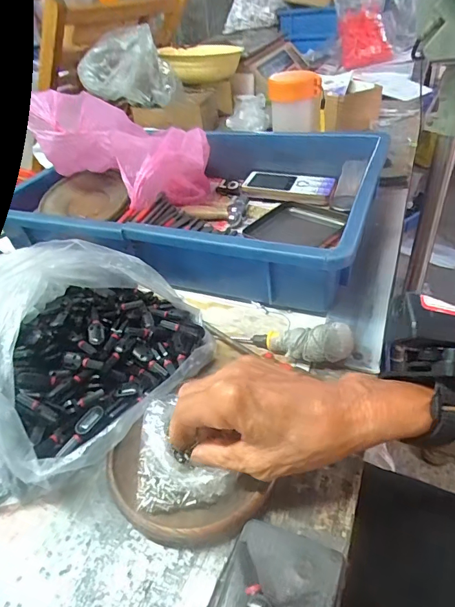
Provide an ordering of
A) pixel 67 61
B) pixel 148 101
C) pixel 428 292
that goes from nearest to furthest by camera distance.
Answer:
pixel 148 101 < pixel 67 61 < pixel 428 292

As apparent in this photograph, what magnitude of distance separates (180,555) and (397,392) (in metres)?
0.158

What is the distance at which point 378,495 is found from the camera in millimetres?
312

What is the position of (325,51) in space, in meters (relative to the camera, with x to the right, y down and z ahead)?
(0.294, -0.757, 1.242)

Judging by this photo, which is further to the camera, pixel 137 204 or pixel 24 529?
pixel 137 204

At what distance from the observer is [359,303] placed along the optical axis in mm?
386

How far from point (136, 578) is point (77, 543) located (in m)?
0.047

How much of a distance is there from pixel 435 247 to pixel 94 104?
139.0cm

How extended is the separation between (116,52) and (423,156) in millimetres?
1645

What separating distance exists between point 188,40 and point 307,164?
35.09 inches

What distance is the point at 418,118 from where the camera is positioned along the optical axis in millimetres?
784

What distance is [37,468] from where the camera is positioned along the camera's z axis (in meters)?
0.265

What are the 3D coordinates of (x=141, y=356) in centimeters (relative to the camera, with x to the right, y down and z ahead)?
(-7.1, 4.4, 33.9)

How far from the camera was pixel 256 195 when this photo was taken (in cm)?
56.3

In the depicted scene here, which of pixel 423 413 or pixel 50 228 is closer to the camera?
pixel 423 413

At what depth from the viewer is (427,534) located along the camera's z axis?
0.295 metres

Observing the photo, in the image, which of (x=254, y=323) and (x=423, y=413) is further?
(x=254, y=323)

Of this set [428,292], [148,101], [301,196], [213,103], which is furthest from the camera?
[428,292]

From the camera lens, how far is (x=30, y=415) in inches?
11.79

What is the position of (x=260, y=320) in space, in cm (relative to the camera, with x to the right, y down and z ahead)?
(3.2, 1.6, 39.5)

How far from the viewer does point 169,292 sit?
384 millimetres

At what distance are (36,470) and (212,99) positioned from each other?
0.805m

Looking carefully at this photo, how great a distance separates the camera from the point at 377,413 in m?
0.227
